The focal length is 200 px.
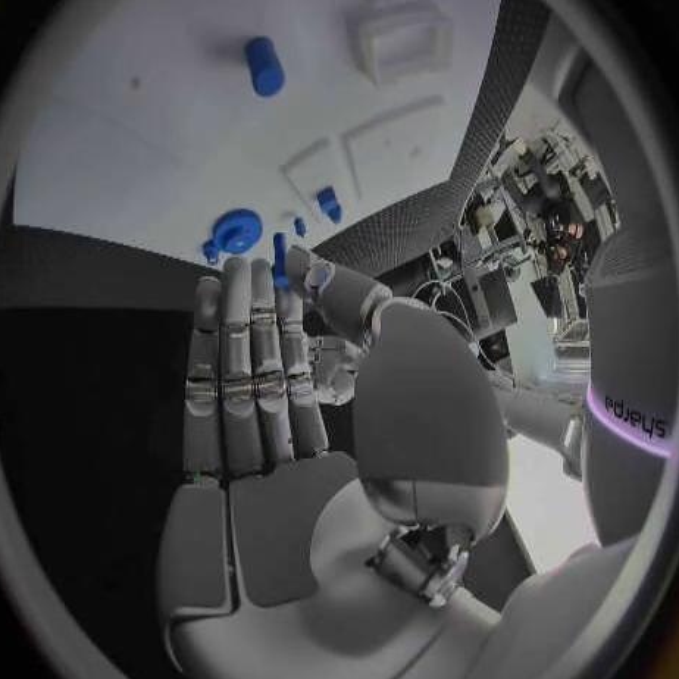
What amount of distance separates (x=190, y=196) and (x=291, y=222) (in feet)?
0.459

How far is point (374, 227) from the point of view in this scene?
14.19 inches

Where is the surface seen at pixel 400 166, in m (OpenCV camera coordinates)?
(0.082, -0.180, 0.212)

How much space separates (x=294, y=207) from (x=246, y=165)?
89mm

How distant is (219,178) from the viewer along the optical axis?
13.5 centimetres

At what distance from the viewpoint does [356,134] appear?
15.3 centimetres

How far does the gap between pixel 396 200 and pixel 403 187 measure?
0.105 ft

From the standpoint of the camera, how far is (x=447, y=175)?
25.9cm

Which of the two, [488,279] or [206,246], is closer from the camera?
[206,246]

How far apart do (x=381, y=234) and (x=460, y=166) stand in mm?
200

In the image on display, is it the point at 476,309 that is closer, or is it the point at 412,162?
the point at 412,162

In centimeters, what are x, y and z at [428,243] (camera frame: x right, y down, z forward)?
(28.6, -24.5, 56.5)

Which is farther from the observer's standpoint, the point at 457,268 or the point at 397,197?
the point at 457,268

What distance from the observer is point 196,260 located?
0.215 meters

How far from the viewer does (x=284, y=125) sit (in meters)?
0.121

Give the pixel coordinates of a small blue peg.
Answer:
[281, 257]

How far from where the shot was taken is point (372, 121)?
14.2 cm

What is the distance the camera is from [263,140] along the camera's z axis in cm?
12.5
